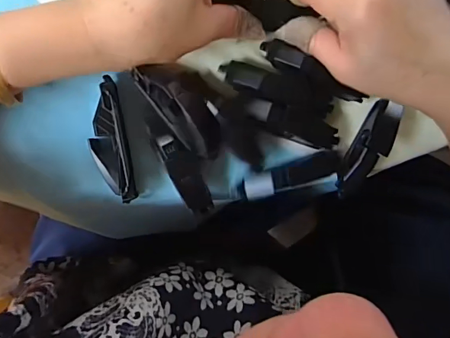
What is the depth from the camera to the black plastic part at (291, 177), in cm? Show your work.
Opposite edges: (241, 190), (341, 157)
Actual span across the view: about 7.3 cm
Span in pixels = sqrt((341 - 241)^2 + (190 - 157)^2) = 105 px
Focal length: about 440 px
Distance from the camera = focal length * actual span / span in pixels = 440 * 7.3 / 105 = 30.6 cm
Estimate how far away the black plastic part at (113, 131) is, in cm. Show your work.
Opposite edges: (103, 75), (129, 203)
Actual span across the view: about 8.5 cm
Span in pixels = sqrt((129 - 103)^2 + (203 - 75)^2) = 131 px
Distance from the camera = focal length * actual span / span in pixels = 440 * 8.5 / 131 = 28.5 cm
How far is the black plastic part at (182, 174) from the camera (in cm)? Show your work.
Opposite edges: (167, 134), (207, 212)
Actual span across the view: about 5.9 cm
Span in pixels = sqrt((207 - 167)^2 + (212 - 134)^2) = 88 px
Distance from the camera = focal length * actual span / span in pixels = 440 * 5.9 / 88 = 29.5 cm
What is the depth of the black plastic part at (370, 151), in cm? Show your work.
Opposite edges: (395, 103), (341, 198)
Actual span across the view: about 7.7 cm
Span in pixels = sqrt((395 - 341)^2 + (198 - 103)^2) = 109 px
Distance from the camera = focal length * actual span / span in pixels = 440 * 7.7 / 109 = 31.1 cm
